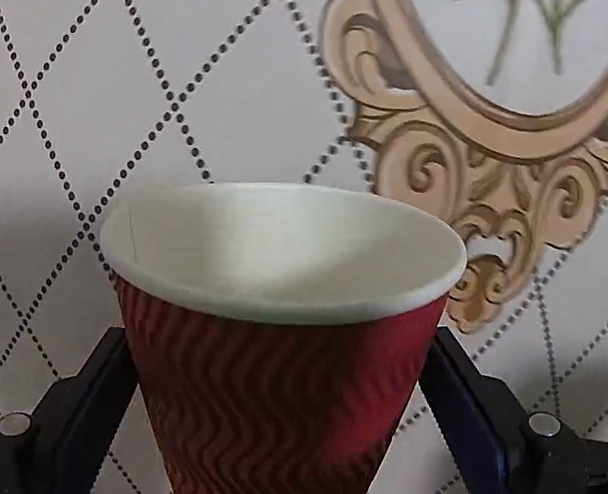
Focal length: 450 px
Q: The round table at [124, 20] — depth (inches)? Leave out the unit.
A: 6.0
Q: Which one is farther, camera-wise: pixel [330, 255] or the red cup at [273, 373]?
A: pixel [330, 255]
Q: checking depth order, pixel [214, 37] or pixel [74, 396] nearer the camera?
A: pixel [74, 396]
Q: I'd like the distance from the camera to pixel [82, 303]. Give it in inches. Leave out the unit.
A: 7.2
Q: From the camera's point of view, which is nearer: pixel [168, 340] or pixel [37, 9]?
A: pixel [168, 340]
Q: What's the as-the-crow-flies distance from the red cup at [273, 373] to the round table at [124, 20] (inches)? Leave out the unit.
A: 5.9
